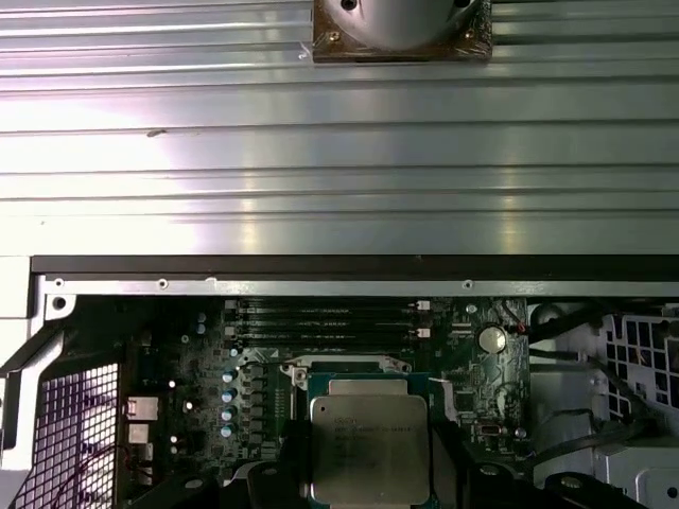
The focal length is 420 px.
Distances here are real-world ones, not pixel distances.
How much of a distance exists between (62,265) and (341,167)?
23.8cm

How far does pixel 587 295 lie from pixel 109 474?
324mm

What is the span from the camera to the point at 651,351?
0.277m

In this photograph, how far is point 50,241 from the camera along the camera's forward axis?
0.378m

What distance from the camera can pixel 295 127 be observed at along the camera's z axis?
1.240 feet

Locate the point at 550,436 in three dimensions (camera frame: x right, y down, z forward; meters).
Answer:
(0.168, 0.140, 0.331)

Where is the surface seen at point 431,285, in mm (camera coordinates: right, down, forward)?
(41, 11, 186)

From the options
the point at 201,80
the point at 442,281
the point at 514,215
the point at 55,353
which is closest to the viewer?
the point at 442,281

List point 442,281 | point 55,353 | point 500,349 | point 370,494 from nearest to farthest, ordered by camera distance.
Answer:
point 370,494 < point 442,281 < point 55,353 < point 500,349

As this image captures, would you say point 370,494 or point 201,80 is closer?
point 370,494

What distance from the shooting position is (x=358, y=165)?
14.65 inches

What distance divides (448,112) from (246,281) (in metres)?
0.269

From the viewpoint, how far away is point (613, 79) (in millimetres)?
368

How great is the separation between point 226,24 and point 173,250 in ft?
0.713

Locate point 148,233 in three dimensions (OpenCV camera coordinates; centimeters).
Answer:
(-17.2, -2.4, 37.6)

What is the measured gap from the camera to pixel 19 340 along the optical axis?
0.635 feet

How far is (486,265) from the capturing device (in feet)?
0.608

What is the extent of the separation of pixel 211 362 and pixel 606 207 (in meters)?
0.356

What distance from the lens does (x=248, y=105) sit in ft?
1.253

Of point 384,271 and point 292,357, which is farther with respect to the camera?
point 292,357

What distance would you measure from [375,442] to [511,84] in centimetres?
34.6

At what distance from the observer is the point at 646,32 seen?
37.1 cm

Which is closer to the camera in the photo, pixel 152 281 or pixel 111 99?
pixel 152 281
